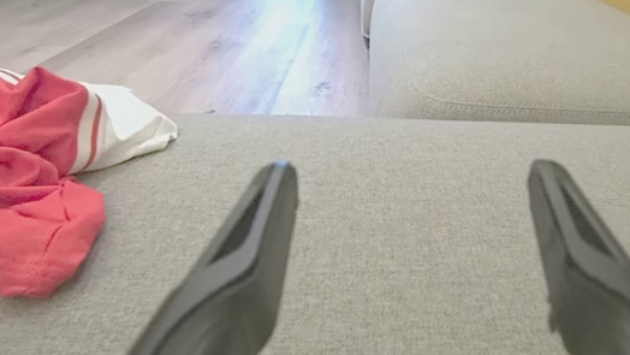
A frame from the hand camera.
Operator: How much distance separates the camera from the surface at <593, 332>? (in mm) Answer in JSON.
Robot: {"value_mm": 72}
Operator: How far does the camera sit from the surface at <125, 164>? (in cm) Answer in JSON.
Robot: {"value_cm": 41.4}
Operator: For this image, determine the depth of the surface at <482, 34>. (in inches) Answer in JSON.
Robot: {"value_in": 33.8}
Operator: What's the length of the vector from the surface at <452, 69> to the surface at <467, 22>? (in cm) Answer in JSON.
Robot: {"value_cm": 24.5}
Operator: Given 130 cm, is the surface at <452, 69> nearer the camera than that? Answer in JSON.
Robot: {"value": true}
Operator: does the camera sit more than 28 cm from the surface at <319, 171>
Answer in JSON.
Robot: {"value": true}
